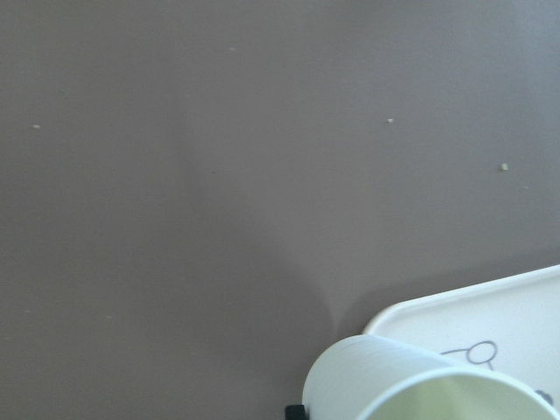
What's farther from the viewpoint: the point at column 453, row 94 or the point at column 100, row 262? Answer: The more distant is the point at column 453, row 94.
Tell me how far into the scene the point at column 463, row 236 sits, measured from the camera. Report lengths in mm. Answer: Maybe 213 mm.
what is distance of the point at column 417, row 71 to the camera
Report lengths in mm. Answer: Roughly 224 mm.
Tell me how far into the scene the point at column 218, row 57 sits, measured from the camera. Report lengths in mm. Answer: Looks like 214 mm.
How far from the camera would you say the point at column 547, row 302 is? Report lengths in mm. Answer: 210 mm, roughly.
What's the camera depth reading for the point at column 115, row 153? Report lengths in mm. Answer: I'd estimate 202 mm.
